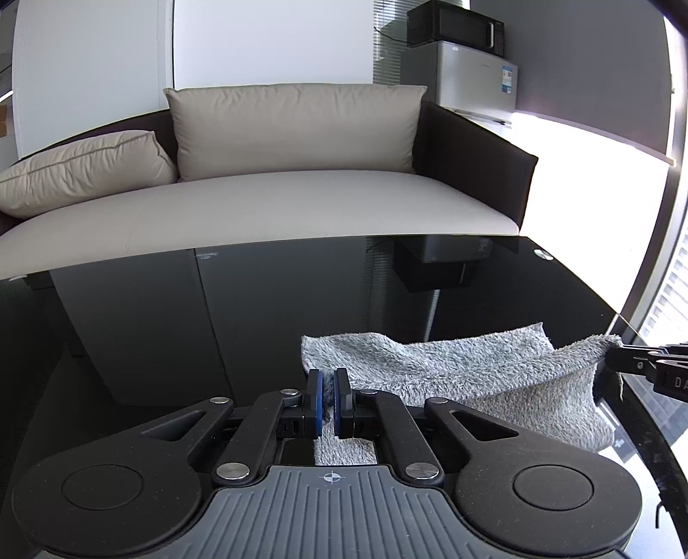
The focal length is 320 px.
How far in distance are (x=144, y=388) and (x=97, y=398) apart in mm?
55

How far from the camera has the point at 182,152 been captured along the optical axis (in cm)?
104.0

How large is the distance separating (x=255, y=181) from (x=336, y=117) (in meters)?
0.39

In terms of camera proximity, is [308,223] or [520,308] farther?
[308,223]

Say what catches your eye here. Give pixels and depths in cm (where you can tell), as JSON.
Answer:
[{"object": "grey terry towel", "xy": [465, 374]}, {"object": "silver mini fridge", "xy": [477, 77], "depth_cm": 112.9}, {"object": "glossy black glass table", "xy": [267, 310]}, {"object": "whole black microwave", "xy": [455, 26]}, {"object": "blue-and-white label", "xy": [508, 79], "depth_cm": 113.1}]

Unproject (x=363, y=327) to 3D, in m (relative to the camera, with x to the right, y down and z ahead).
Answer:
(0.032, 0.027, 0.335)

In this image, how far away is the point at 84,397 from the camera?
23.9 centimetres

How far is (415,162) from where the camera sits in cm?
124.3

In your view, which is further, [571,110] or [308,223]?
[571,110]

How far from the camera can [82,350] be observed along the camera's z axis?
0.29 metres

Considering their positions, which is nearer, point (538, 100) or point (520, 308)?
point (520, 308)

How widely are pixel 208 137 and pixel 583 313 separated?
1.19 m

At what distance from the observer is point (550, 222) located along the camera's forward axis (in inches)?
50.28

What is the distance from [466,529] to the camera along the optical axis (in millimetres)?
44

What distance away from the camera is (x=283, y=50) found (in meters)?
1.09

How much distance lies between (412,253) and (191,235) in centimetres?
42.4

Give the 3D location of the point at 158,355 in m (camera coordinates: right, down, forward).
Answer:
(-0.178, 0.055, 0.294)

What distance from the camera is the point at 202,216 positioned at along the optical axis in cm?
68.5
